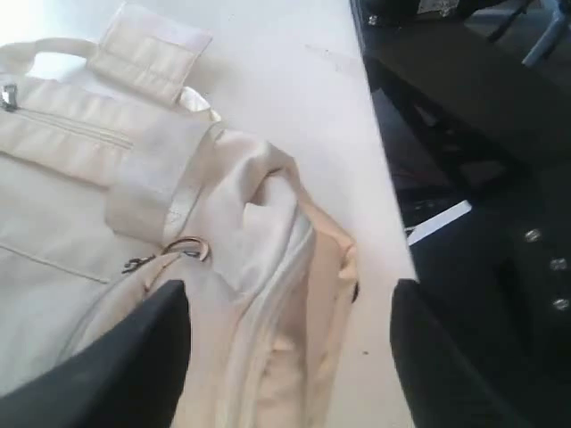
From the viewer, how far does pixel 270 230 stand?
26.3 centimetres

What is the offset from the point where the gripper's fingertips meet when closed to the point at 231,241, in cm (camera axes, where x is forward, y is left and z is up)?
(14.7, 3.4, 0.3)

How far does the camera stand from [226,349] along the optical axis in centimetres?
22.1

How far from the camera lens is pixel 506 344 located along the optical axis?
0.968ft

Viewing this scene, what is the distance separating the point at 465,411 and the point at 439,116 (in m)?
0.354

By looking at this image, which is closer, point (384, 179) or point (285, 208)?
point (285, 208)

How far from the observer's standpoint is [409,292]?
0.105 meters

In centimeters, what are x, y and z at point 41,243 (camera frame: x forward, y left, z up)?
(31.1, 17.1, -3.5)

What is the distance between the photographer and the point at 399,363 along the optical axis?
0.368 ft

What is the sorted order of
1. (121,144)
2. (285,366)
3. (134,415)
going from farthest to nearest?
1. (121,144)
2. (285,366)
3. (134,415)

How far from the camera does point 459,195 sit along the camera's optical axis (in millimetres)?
386

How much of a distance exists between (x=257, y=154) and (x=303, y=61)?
0.180 metres

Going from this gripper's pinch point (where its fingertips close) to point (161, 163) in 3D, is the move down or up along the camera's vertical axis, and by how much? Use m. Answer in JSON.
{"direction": "up", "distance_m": 0.053}

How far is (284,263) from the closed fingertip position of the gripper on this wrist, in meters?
0.128

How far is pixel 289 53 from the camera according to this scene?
44.7 centimetres

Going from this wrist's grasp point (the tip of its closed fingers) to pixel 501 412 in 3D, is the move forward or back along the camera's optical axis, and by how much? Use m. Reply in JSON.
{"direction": "back", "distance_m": 0.057}

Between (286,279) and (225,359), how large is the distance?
0.052m

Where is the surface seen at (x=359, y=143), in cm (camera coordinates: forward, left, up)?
(38.2, -6.5, 4.5)

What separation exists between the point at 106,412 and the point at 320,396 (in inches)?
9.78

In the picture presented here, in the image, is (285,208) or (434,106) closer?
(285,208)

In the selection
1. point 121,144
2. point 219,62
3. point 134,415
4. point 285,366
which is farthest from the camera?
point 219,62

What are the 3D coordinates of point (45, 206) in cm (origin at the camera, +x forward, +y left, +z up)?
(32.6, 17.5, -0.9)

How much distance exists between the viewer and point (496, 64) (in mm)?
407

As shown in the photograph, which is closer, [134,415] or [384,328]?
[134,415]

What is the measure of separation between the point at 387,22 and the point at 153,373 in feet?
1.417

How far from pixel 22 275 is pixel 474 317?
1.021 ft

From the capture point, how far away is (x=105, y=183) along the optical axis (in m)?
0.325
